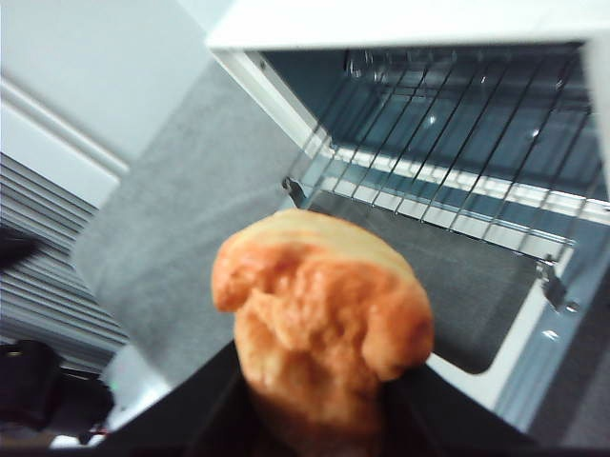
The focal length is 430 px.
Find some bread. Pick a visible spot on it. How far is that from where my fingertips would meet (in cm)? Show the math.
Where the fingertips would meet: pixel (316, 330), depth ≈ 12.3 cm
Bread: pixel (319, 319), depth ≈ 7.8 cm
Ahead = object depth - fingertip depth = 7.8 - 12.3 = -4.5 cm
Right of the fingertips ≈ 0.0 cm
Down from the fingertips ≈ -1.3 cm
Straight-line distance = √(ahead² + right² + down²) = √((-4.5)² + 0.0² + (-1.3)²) = 4.7 cm
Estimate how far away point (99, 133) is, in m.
1.271
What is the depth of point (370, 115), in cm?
43.6
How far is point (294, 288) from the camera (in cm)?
8.0
